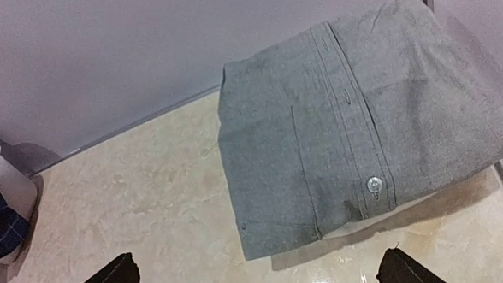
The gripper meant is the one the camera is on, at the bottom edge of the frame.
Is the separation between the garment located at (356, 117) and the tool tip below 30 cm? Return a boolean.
True
